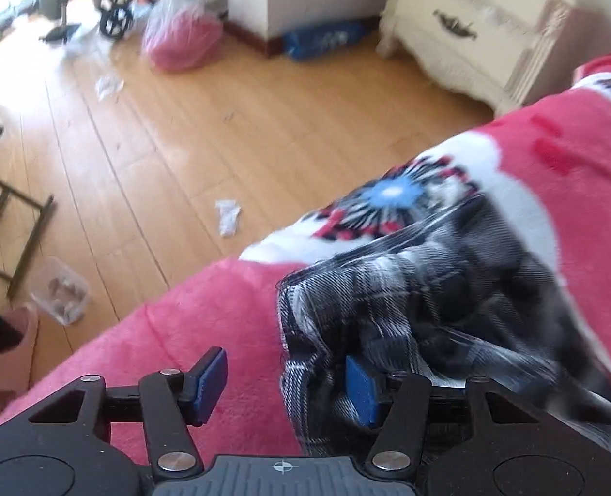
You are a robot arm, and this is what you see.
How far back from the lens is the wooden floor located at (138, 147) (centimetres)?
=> 86.6 centimetres
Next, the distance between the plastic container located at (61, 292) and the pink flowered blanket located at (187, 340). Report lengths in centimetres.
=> 67.3 centimetres
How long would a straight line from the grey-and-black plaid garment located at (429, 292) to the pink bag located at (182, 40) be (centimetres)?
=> 112.1 centimetres
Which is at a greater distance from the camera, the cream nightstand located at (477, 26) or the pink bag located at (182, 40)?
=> The pink bag
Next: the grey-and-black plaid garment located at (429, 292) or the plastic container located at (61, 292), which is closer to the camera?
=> The grey-and-black plaid garment
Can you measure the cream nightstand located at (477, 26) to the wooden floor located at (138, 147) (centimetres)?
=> 95.2 centimetres
